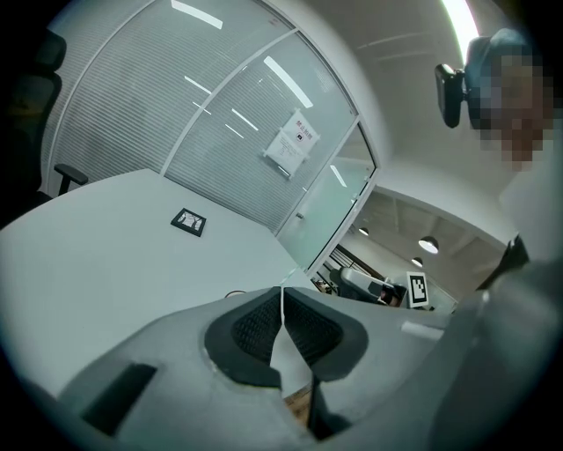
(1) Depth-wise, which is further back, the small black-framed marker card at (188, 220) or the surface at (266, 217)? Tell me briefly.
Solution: The surface at (266, 217).
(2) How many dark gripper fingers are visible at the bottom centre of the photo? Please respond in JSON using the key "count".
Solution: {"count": 2}
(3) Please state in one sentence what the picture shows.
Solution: The picture shows a wide-angle view from behind a gripper towards a pale table and a glass partition in an office.
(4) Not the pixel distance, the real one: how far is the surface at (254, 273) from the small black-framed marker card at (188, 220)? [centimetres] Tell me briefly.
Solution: Estimated: 32.0 centimeters.
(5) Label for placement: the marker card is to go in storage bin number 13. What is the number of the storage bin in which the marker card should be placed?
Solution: The marker card should be placed in storage bin number 13.
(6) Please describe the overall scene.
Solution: The scene is an indoor office space viewed through a wide-angle lens, with a pale tabletop in front of a glass partition that has a paper notice on it. A black-and-white marker card lies on the table, and a dark chair stands at the left. A gripper occupies the foreground, while a person with a pixelated face is partly visible at the upper right.
